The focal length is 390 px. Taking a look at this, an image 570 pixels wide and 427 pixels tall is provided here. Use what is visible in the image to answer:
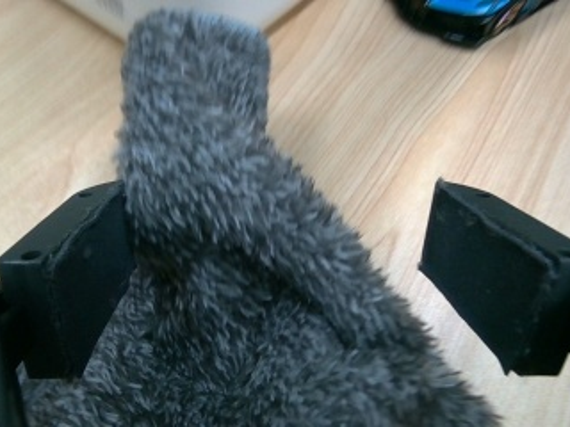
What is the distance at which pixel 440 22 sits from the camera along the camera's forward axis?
0.206m

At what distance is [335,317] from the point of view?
0.088 metres

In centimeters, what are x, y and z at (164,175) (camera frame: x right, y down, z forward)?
(-2.8, -0.9, 8.8)

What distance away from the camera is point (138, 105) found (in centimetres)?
9.7

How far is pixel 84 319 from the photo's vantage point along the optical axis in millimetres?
74

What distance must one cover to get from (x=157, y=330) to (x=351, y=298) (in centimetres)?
5.4

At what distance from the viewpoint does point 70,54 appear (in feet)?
0.617

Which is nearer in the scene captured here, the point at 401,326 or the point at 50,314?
the point at 50,314

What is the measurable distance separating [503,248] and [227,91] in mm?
81

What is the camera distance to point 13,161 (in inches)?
6.21

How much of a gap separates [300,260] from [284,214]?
0.011 meters

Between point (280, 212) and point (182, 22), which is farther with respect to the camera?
point (182, 22)

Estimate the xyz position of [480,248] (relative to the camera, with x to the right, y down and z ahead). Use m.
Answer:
(0.042, 0.008, 0.088)

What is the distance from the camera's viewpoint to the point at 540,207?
0.165 meters

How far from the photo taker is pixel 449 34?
20.7 cm

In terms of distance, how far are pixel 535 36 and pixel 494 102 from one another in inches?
2.30

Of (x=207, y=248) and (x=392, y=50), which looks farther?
(x=392, y=50)
